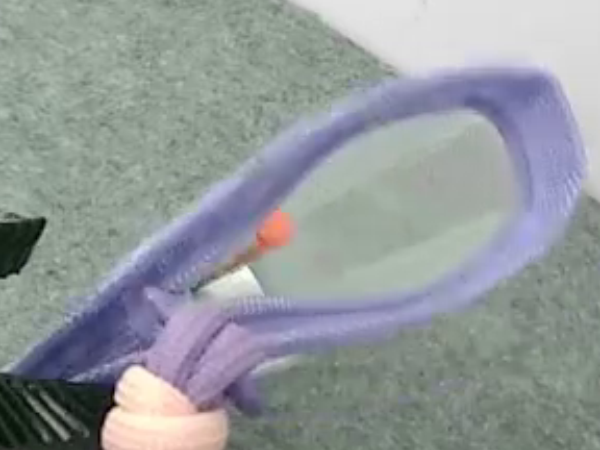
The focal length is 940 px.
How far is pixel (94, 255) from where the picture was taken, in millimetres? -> Around 389 millimetres.
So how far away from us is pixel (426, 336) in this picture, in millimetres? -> Around 408 millimetres.
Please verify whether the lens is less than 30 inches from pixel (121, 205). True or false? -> True.
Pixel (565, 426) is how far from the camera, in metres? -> Around 0.401 metres.
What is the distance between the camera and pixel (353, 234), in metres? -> Around 0.431 metres.
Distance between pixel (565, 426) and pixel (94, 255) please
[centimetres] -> Around 21.1 centimetres.
